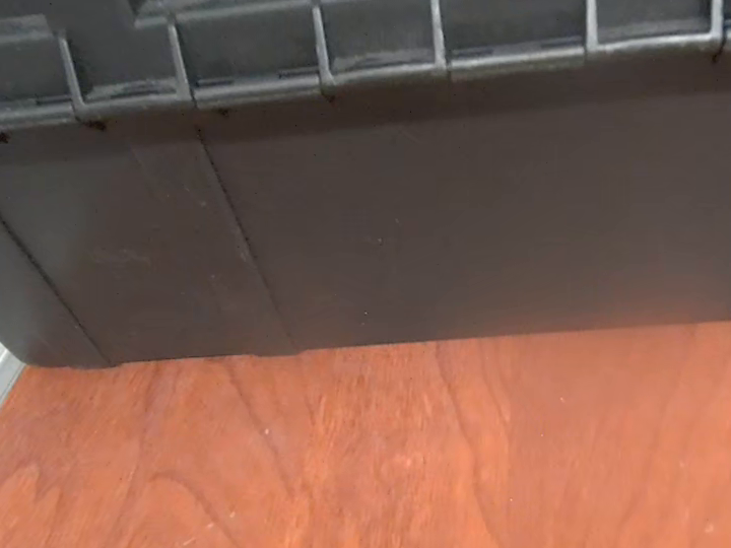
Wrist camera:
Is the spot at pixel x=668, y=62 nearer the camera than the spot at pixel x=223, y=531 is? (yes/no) yes
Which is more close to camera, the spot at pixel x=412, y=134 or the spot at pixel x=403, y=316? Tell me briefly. The nearer one is the spot at pixel x=412, y=134.
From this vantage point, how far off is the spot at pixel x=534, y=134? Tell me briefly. 17 centimetres, roughly.
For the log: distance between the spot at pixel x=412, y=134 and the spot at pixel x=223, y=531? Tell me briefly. Somewhere around 12 centimetres.
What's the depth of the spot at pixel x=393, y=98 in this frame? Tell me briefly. The depth is 17 centimetres.
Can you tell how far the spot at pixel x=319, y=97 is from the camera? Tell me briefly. Roughly 17 centimetres.
